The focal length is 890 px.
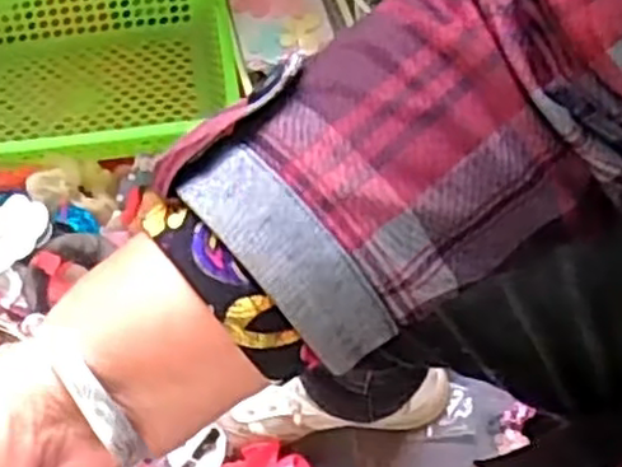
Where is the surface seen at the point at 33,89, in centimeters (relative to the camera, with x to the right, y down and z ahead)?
(-31.5, -16.2, 98.0)

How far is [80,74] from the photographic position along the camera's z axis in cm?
99.3

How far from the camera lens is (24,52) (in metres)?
1.004

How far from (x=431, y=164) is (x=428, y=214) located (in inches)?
0.65

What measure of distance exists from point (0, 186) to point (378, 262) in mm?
670

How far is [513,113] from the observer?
1.010 ft

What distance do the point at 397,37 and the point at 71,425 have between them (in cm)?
17.2

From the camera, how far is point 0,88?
0.980m

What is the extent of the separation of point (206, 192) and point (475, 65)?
3.90 inches

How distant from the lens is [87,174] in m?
0.891

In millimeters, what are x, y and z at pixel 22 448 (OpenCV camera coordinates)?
(-92, 68, 273)

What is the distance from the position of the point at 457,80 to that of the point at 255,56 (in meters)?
0.650

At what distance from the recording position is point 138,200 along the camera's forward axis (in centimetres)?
85.5

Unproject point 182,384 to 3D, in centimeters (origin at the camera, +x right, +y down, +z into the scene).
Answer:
(-4.4, 5.1, 29.8)

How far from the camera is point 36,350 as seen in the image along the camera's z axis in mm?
286

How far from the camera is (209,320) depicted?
0.951ft

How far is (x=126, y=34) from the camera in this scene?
3.350ft
